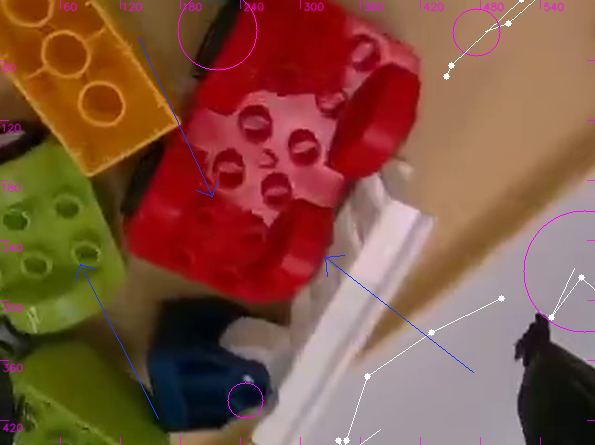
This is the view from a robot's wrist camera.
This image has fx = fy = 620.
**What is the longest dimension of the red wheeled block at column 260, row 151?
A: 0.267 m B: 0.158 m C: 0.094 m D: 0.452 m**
C

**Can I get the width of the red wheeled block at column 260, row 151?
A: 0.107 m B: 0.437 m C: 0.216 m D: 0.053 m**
D

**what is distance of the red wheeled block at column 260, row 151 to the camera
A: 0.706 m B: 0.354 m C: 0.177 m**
C

